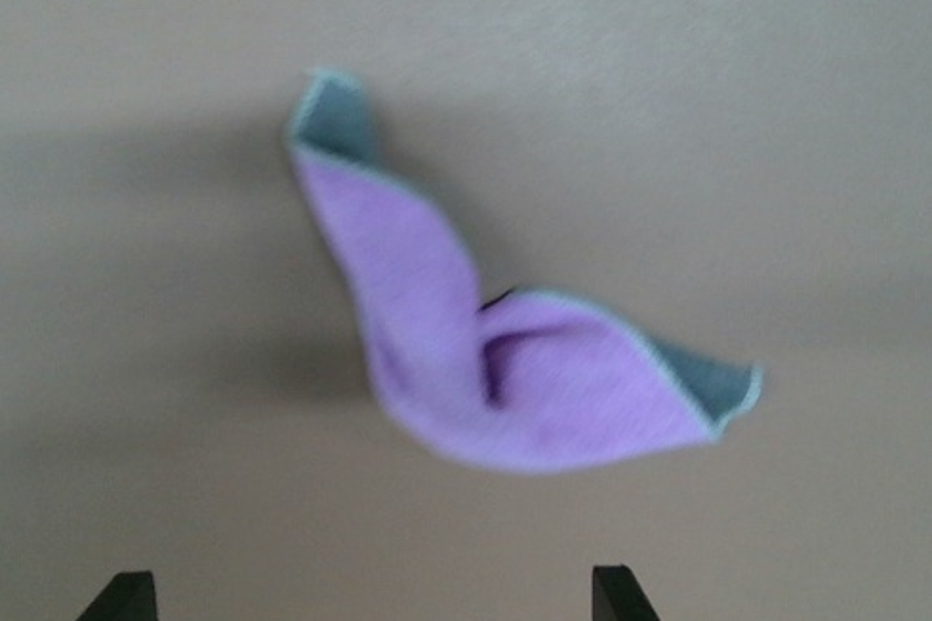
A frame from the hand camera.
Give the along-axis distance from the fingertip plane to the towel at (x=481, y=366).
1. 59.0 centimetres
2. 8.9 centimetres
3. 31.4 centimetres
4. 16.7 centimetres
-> 4.
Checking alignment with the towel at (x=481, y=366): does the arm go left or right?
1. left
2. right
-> 2.
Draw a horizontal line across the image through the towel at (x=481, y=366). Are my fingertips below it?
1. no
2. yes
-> 2.
